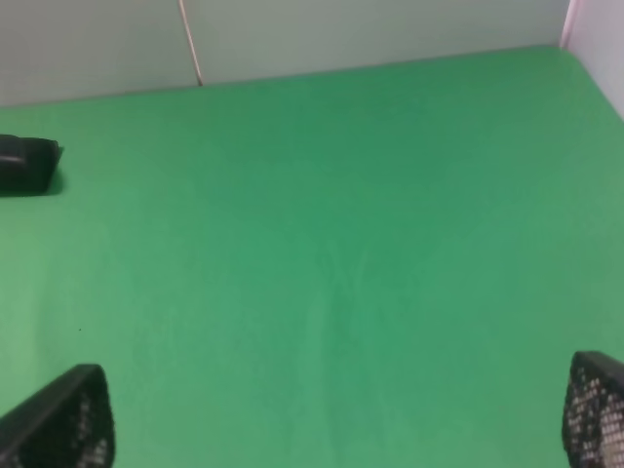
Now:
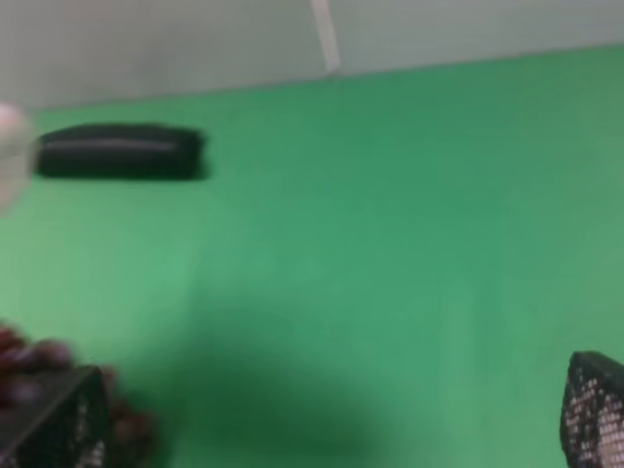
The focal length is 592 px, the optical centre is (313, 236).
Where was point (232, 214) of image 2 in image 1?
[91, 231]
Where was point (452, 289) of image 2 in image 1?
[316, 293]
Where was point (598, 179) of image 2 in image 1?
[445, 182]
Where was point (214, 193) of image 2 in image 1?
[71, 210]
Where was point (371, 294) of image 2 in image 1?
[238, 305]
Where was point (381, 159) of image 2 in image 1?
[246, 169]
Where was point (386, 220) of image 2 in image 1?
[252, 230]
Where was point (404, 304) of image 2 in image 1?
[270, 312]
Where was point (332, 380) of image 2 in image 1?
[198, 395]
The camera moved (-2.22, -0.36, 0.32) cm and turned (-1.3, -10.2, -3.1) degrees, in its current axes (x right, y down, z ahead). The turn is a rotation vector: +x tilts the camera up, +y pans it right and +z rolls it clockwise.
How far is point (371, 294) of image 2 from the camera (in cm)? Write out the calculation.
Same point in image 1: (238, 305)
Lens distortion: small
Without the rotation = (238, 305) rotated by (1.3, 10.2, 3.1) degrees = (341, 290)
Disparity in x = 341 - 371 = -30 px
Pixels from centre = 341 - 313 = 28 px
Depth = (focal length * move right - pixels from centre * move ahead) / disparity = (592 * (-2.22) - 28 * 0.32) / (-30) = (-1314.24 - 8.96) / (-30) = -1323.2 / (-30) = 44.1 cm
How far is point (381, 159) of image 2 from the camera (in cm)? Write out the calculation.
Same point in image 1: (246, 169)
Lens distortion: small
Without the rotation = (246, 169) rotated by (1.3, 10.2, 3.1) degrees = (356, 155)
Disparity in x = 356 - 381 = -25 px
Pixels from centre = 356 - 313 = 43 px
Depth = (focal length * move right - pixels from centre * move ahead) / disparity = (592 * (-2.22) - 43 * 0.32) / (-25) = (-1314.24 - 13.76) / (-25) = -1328 / (-25) = 53.1 cm
